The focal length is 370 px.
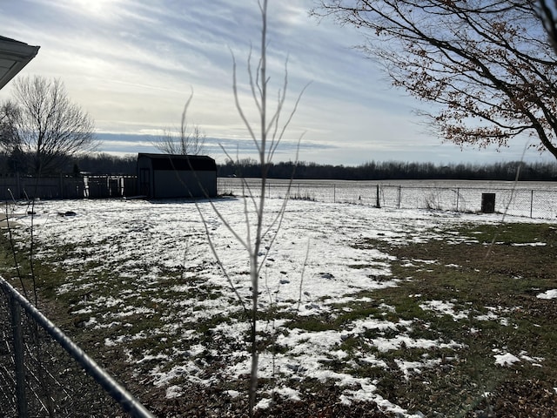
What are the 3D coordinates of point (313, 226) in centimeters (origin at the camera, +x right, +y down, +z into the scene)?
(128, 65, 1354)

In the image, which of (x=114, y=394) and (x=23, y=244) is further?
(x=23, y=244)

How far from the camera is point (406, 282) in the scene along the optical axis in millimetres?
6906

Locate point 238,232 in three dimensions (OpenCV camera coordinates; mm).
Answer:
(-1342, 811, 12609)

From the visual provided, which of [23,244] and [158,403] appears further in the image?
[23,244]

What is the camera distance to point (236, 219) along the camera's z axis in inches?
606

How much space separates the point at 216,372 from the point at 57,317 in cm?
289

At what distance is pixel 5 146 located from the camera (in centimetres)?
3706

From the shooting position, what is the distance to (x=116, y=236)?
37.0 ft

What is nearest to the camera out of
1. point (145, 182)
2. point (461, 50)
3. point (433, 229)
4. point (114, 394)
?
point (114, 394)

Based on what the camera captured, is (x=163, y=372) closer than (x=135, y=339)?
Yes

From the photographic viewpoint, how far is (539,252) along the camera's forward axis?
31.1 ft

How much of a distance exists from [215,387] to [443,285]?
474 cm

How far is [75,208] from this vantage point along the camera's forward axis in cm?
1956

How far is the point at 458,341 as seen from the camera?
4375 mm

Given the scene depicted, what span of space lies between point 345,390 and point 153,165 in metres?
24.7

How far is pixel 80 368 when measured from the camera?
374 cm

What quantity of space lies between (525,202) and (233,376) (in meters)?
32.6

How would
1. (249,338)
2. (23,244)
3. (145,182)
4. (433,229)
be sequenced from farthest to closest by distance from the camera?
(145,182) > (433,229) > (23,244) > (249,338)

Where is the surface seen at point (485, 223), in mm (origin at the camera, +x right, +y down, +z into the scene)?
(8309, 577, 14953)

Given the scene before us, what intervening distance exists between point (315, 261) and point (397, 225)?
7126mm

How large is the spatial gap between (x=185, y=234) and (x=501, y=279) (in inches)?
331

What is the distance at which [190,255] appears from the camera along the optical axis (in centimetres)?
884
